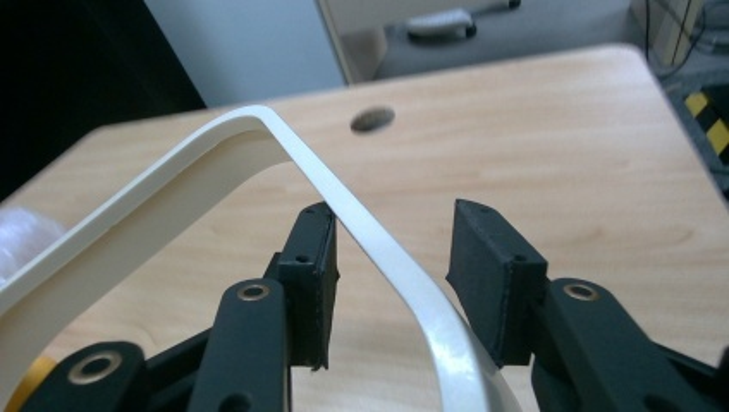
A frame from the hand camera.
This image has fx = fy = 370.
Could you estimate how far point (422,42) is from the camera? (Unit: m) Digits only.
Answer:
1.89
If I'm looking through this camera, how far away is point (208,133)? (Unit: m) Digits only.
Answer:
0.16
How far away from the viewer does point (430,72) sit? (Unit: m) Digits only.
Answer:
1.64
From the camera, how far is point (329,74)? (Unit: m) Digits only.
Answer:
1.57
